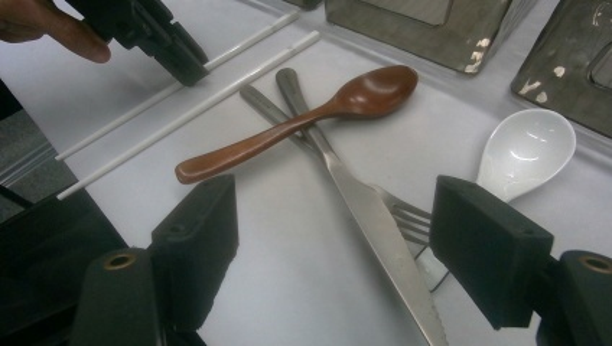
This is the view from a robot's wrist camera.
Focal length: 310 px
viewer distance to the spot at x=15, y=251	30.1 centimetres
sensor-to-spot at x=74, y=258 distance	27.6 centimetres
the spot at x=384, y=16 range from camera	25.3 centimetres
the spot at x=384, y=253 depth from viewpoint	15.8 centimetres
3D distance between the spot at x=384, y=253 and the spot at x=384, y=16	19.4 centimetres
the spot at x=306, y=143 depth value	22.1 centimetres
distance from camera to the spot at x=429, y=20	23.1 centimetres
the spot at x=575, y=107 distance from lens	20.1 centimetres
